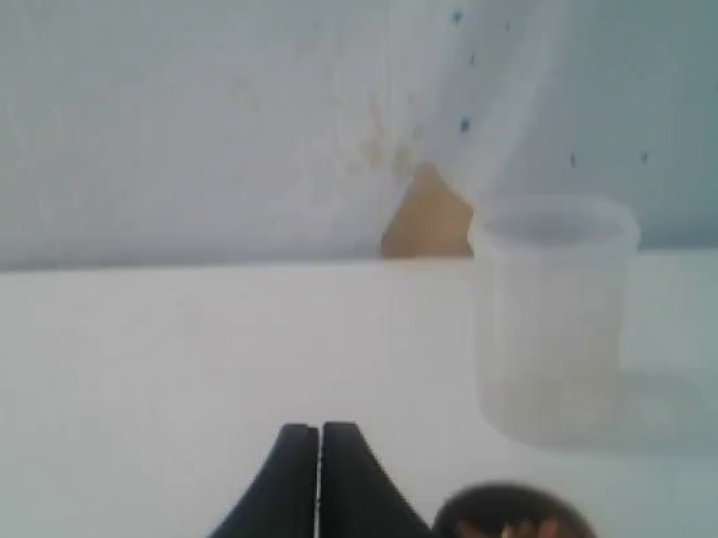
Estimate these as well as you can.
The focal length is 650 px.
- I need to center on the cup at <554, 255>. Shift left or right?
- Going by the photo, right.
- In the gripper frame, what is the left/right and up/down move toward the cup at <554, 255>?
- Go 140 mm to the right and 43 mm down.
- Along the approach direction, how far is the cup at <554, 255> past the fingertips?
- It's 257 mm.
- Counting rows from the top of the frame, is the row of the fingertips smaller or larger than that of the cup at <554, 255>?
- The row number is larger for the fingertips.
